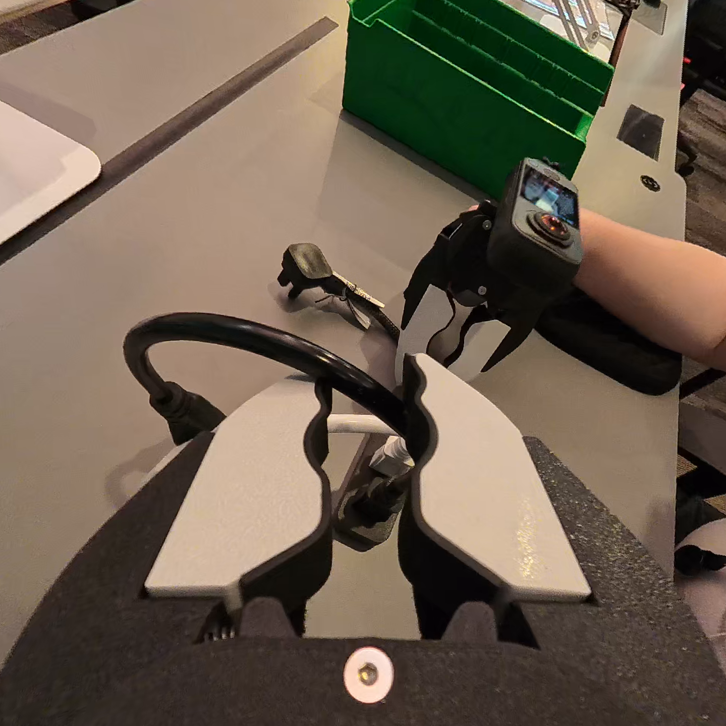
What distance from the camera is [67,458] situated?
0.258 m

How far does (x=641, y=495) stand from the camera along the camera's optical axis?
1.143ft

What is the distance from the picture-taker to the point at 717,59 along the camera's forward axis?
1.637 metres

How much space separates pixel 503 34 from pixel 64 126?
0.524 m

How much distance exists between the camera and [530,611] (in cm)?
5.7

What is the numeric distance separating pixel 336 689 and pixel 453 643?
0.016 meters

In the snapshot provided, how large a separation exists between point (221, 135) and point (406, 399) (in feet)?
1.405

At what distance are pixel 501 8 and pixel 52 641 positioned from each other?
716mm

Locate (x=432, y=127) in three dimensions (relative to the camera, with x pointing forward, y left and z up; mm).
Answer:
(483, -81, 266)

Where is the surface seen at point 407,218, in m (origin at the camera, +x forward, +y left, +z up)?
(0.453, -0.050, 0.155)

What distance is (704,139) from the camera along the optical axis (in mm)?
2548

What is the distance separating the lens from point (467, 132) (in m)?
0.467

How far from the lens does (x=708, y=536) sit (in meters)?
0.430

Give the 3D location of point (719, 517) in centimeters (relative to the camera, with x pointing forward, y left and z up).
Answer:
(50.0, -46.3, -20.3)

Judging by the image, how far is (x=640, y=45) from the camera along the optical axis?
1.003 metres

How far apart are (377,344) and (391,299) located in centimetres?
5.5

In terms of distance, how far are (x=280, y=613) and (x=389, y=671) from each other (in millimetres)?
18

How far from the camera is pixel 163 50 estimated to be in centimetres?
48.8
